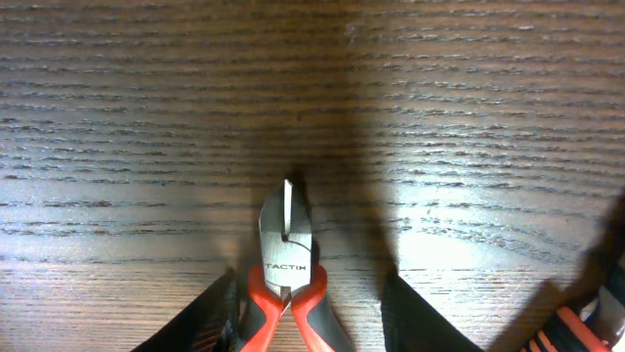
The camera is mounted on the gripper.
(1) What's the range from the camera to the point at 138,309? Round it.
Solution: 10 cm
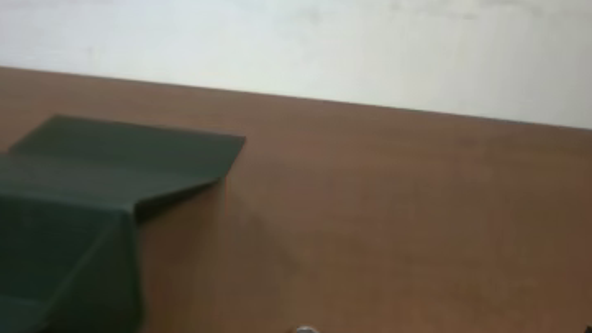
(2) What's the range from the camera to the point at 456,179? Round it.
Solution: 49 cm
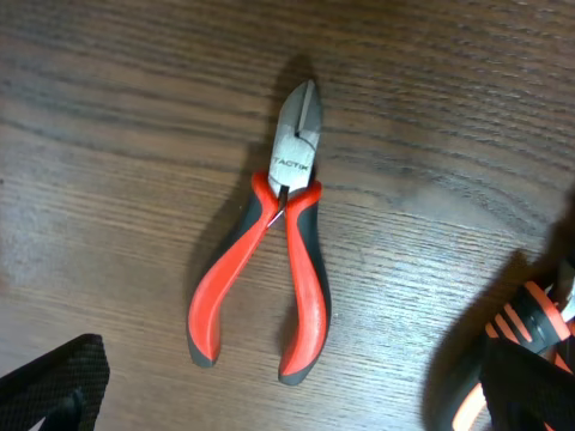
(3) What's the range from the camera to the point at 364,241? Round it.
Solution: 13 cm
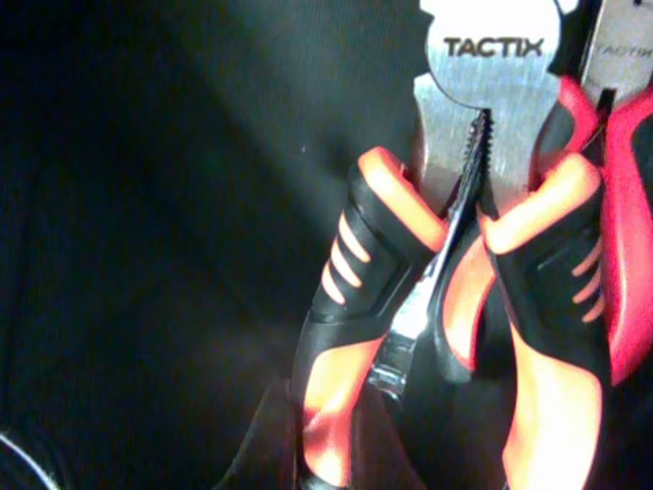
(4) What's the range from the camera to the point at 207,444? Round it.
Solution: 11 cm
